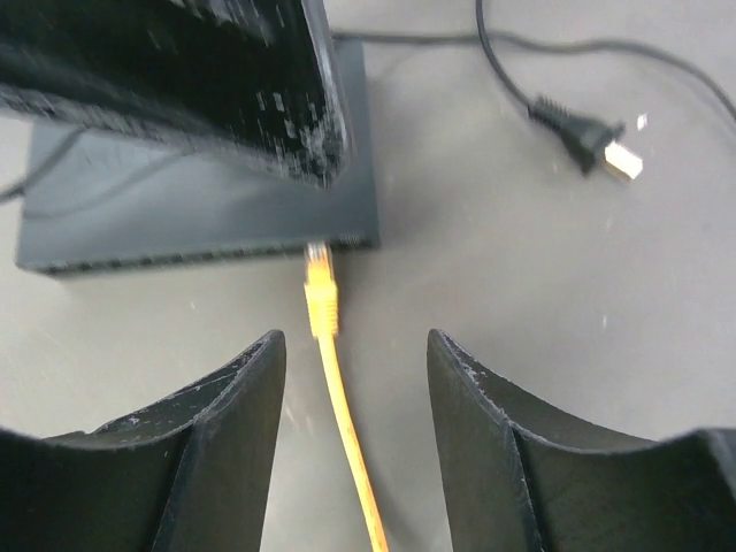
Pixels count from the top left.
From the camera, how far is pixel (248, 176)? 202 millimetres or so.
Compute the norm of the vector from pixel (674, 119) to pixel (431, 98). 122 millimetres or so.
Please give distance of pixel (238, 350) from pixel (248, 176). I get 79 millimetres.
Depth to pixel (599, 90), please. 231 millimetres.
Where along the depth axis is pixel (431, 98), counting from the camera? It's about 234 millimetres away.
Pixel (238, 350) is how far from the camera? I'd say 206 millimetres.
